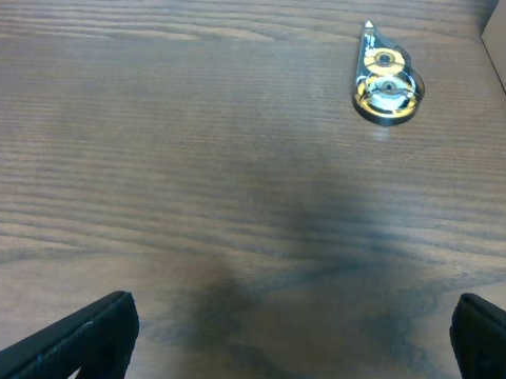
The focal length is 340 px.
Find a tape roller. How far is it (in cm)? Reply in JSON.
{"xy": [388, 91], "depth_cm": 22.8}
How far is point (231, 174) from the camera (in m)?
0.213
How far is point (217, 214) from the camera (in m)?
0.201
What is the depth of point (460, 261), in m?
0.184
